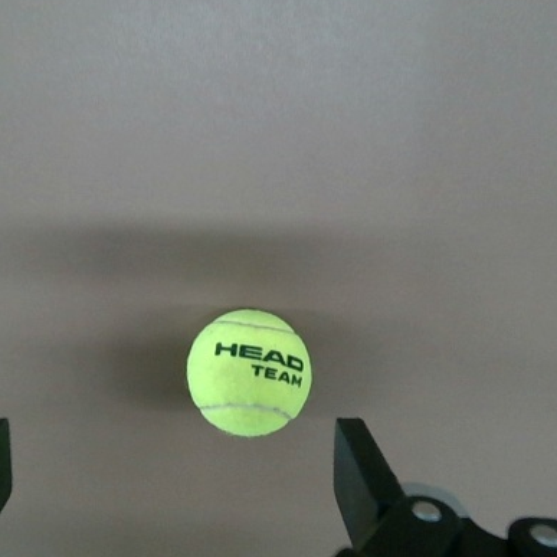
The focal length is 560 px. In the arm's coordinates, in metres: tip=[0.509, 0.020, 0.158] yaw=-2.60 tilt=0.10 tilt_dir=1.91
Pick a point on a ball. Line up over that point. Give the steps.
Ball: pixel (248, 372)
Spot straight below the gripper: (196, 275)
Gap right in the image ≈ 0.028 m
Gap up in the image ≈ -0.033 m
Image right, in the arm's axes = (cos(yaw), sin(yaw)) = (cos(-2.60), sin(-2.60)) = (-0.857, -0.516)
Image up, in the arm's axes = (-sin(yaw), cos(yaw)) = (0.516, -0.857)
Move = gap right × image right + gap up × image up = 0.028 × (-0.857, -0.516) + (-0.033) × (0.516, -0.857) = (-0.041, 0.014) m
Goal = tip + move = (0.509, 0.020) + (-0.041, 0.014) = (0.468, 0.034) m
Length of the move = √((-0.041)² + 0.014²) = 0.043 m
Lined up before moving (within 0.02 m)? 0.043 ≥ 0.02, so no
